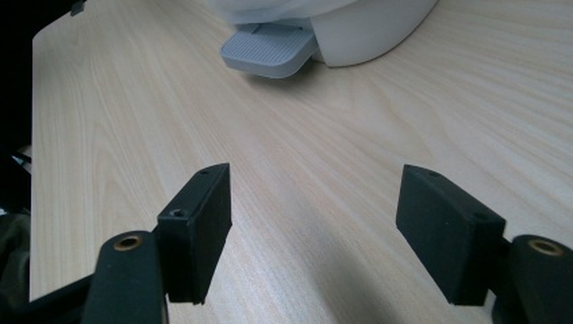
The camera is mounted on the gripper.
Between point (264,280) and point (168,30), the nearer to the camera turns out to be point (264,280).
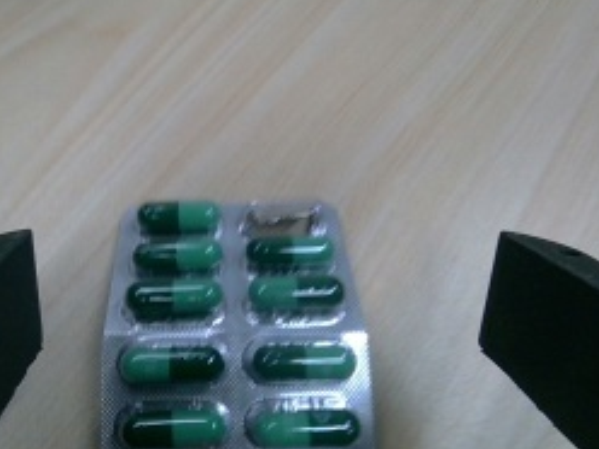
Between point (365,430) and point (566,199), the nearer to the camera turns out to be point (365,430).
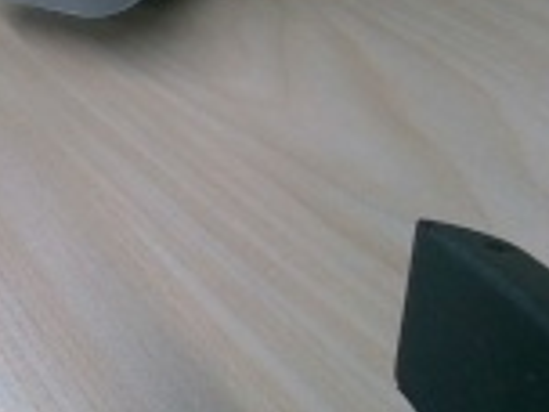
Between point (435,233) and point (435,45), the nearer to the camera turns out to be point (435,233).
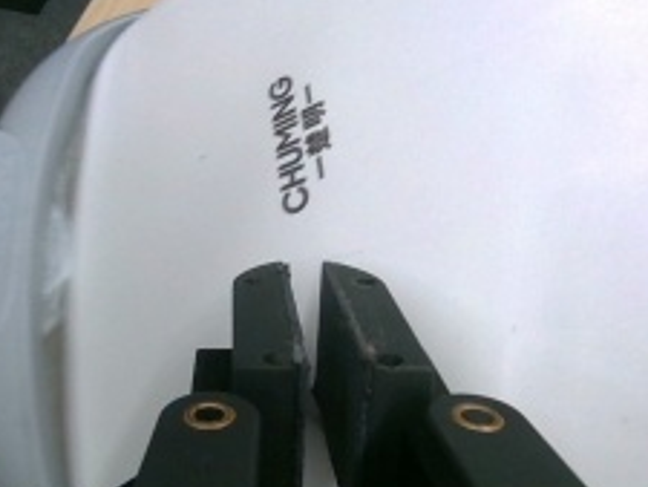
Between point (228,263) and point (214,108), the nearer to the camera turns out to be point (228,263).
